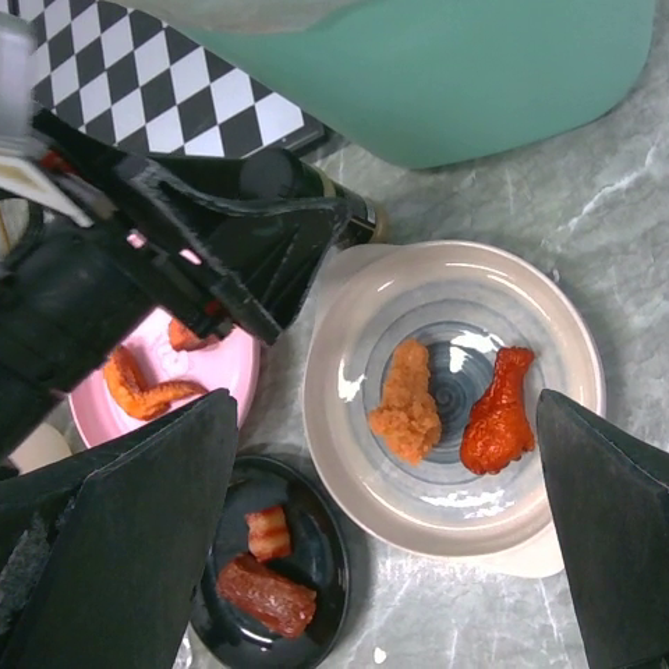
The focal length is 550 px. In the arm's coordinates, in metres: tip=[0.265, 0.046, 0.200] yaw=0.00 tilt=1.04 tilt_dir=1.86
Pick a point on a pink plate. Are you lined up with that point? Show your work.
Pink plate: at (229, 363)
Going straight down, the gripper lands at: (541, 390)
Error right in the image ≈ -0.231 m
Error up in the image ≈ 0.020 m
Image right, in the arm's axes = (cos(yaw), sin(yaw)) = (cos(0.00), sin(0.00)) = (1.000, 0.000)
Image up, in the arm's axes = (-sin(yaw), cos(yaw)) = (0.000, 1.000)
Move = error right × image right + error up × image up = -0.231 × (1.000, 0.000) + 0.020 × (0.000, 1.000) = (-0.231, 0.020) m
Target = tip + move = (0.265, 0.046) + (-0.231, 0.020) = (0.034, 0.066) m
Length of the move = √((-0.231)² + 0.020²) = 0.232 m
Lined up (within 0.02 m)? 0.232 ≥ 0.02, so no
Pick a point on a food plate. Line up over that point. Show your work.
Food plate: at (464, 298)
Going straight down, the gripper lands at: (541, 390)
Error right in the image ≈ -0.043 m
Error up in the image ≈ 0.055 m
Image right, in the arm's axes = (cos(yaw), sin(yaw)) = (cos(0.00), sin(0.00)) = (1.000, 0.000)
Image up, in the arm's axes = (-sin(yaw), cos(yaw)) = (0.000, 1.000)
Move = error right × image right + error up × image up = -0.043 × (1.000, 0.000) + 0.055 × (0.000, 1.000) = (-0.043, 0.055) m
Target = tip + move = (0.265, 0.046) + (-0.043, 0.055) = (0.222, 0.101) m
Length of the move = √((-0.043)² + 0.055²) = 0.070 m
Lined up before moving (within 0.02 m)? 0.070 ≥ 0.02, so no
